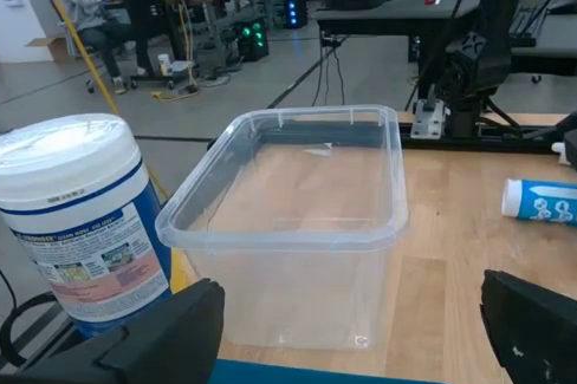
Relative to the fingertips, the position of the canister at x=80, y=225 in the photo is higher.
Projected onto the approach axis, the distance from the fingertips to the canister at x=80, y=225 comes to 0.155 metres.
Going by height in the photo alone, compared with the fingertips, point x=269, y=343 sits lower.
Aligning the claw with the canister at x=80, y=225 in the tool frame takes 0.176 metres to the left and 0.043 metres down.
